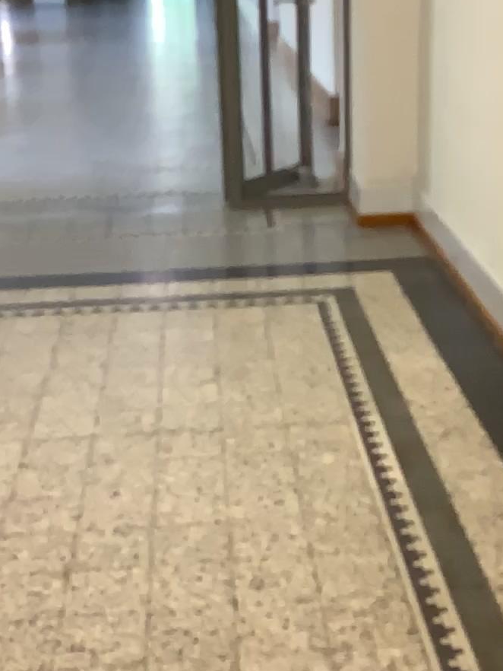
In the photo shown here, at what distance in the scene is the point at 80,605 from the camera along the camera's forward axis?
284 cm

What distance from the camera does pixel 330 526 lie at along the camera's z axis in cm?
316

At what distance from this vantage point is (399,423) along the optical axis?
3.75 meters

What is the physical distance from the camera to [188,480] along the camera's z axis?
3.43 metres

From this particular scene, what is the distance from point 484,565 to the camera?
9.64 ft

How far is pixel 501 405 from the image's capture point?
12.6 ft

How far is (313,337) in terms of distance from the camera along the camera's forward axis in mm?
4474

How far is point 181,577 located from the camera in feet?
9.66
